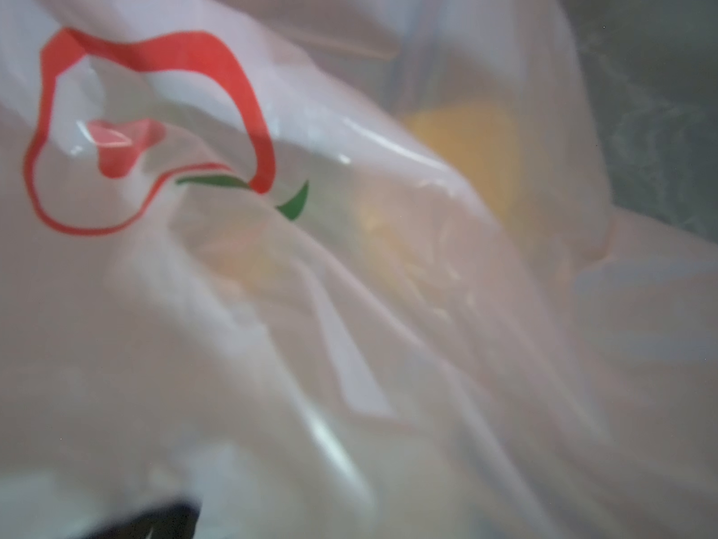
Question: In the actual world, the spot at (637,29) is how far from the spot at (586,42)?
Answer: about 1.8 centimetres

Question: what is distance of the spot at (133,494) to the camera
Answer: about 13.3 centimetres

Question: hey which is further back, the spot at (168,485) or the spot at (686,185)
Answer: the spot at (686,185)

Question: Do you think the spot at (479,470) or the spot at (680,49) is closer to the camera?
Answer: the spot at (479,470)

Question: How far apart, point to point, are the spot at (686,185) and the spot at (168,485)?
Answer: about 21.0 centimetres

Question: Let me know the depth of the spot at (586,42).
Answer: about 14.6 centimetres

